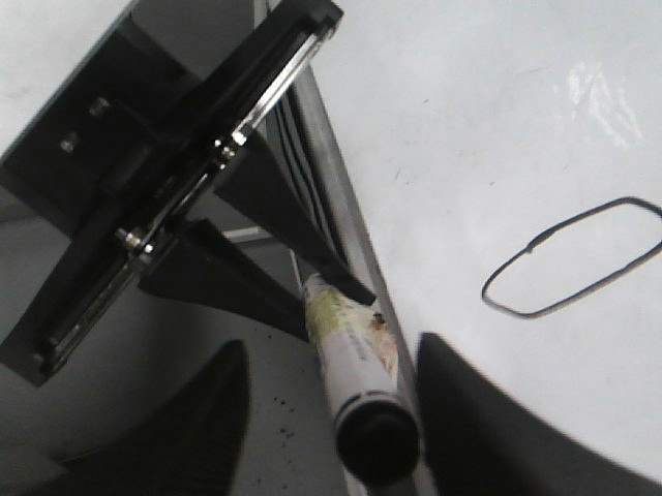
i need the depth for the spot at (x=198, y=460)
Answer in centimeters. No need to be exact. 7 centimeters.
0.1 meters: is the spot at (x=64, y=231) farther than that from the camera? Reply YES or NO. YES.
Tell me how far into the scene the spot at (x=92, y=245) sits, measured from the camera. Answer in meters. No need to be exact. 0.16 meters.
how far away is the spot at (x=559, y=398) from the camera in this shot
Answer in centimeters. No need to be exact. 22 centimeters.
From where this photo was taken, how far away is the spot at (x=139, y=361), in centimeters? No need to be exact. 91 centimeters.
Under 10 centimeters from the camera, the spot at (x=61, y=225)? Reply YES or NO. NO.
